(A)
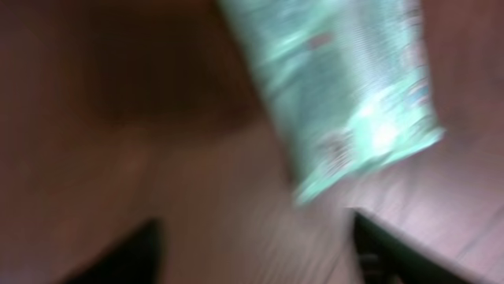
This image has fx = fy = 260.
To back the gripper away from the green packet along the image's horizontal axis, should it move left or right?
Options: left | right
left
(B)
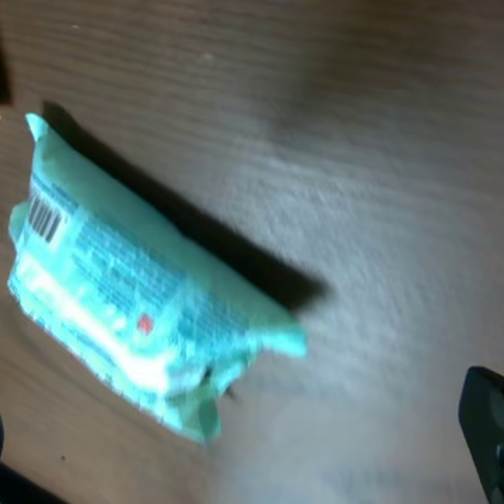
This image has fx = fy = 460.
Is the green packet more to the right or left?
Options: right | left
left
